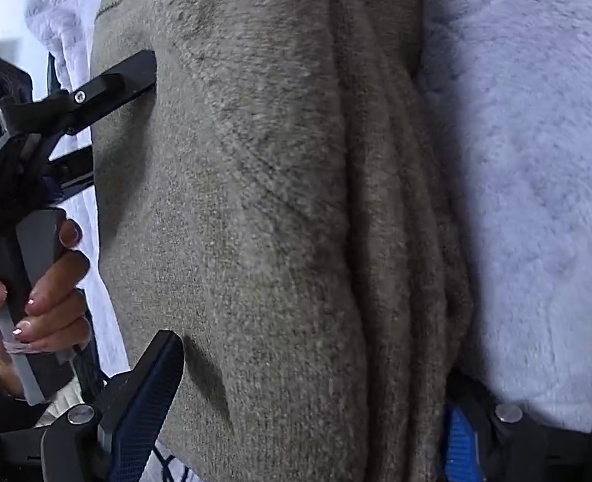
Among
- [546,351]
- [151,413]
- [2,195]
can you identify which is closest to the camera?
[546,351]

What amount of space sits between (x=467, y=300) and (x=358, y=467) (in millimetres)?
42

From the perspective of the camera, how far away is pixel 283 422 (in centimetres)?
7.0

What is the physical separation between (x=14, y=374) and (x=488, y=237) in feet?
0.94

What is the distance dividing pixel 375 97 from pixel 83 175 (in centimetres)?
21.7

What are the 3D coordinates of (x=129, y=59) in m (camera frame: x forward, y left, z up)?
(0.146, 0.075, 0.082)

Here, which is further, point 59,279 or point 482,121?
point 59,279

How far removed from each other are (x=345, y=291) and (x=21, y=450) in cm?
7.9

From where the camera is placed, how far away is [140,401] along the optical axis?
0.08m

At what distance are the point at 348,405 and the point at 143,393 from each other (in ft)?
0.17

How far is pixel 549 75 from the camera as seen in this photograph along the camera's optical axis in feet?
0.17

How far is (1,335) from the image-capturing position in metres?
0.18

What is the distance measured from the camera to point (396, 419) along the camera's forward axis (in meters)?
0.07

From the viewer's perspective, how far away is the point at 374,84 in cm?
6.4

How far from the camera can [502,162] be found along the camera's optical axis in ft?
0.21

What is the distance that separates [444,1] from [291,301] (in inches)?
2.79

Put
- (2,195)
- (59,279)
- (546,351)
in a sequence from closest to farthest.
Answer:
(546,351) → (2,195) → (59,279)

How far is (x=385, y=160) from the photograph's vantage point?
6.5 centimetres

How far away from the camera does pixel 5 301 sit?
0.574 feet

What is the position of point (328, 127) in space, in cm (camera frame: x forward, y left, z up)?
(6.3, -0.5, 1.9)

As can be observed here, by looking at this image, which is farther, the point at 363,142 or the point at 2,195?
the point at 2,195

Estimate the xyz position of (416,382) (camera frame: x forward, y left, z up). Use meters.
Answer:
(0.071, -0.025, -0.029)

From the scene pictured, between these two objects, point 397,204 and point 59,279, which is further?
point 59,279
